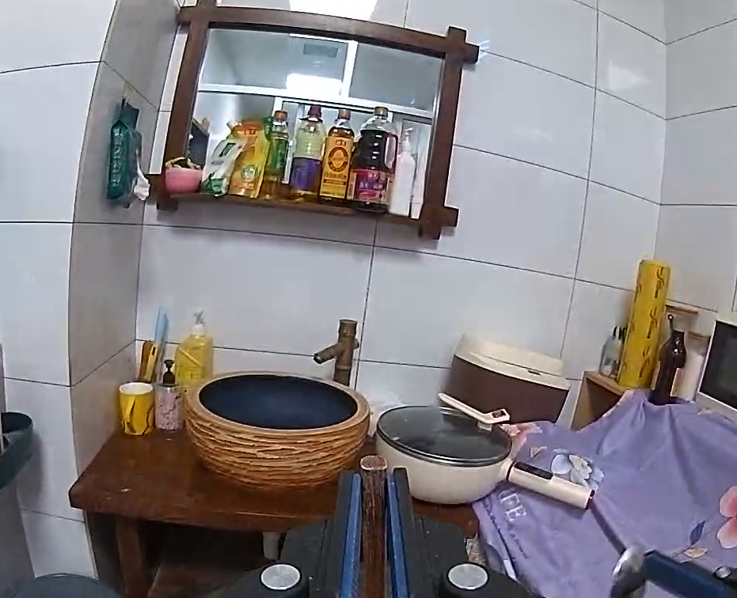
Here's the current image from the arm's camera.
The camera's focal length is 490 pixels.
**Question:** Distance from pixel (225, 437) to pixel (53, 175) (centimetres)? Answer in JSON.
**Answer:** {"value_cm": 57.3}

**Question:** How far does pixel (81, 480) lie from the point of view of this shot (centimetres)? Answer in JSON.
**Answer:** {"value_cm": 77.2}

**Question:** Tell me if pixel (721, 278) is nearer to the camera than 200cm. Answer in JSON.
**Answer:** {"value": true}

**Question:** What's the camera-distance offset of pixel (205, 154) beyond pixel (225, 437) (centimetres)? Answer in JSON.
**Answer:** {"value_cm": 33.1}

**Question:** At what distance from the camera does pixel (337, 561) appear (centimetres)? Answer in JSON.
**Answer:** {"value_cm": 7.9}

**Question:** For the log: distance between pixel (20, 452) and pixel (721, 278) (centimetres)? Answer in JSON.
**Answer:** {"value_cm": 164.1}

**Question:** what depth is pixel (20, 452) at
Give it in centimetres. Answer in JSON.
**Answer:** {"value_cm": 65.2}

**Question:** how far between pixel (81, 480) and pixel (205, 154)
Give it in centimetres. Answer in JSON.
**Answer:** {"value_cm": 81.2}

